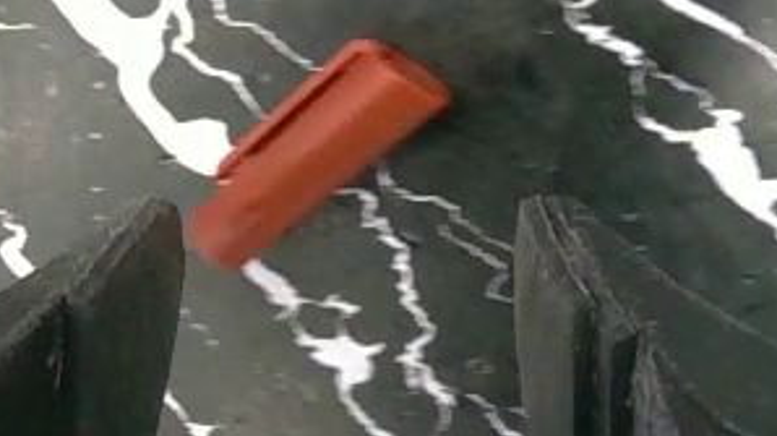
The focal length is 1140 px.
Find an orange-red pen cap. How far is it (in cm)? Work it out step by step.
Position in the image: (319, 147)
Edges: (272, 112), (339, 188)
Size in the image = sqrt((339 - 272)^2 + (188 - 112)^2) = 101 px
True size: about 1.4 cm
Depth = focal length * true size / size in the image = 1140 * 1.4 / 101 = 15.8 cm
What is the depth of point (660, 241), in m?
0.16
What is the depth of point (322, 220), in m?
0.17
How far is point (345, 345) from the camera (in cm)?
17.3
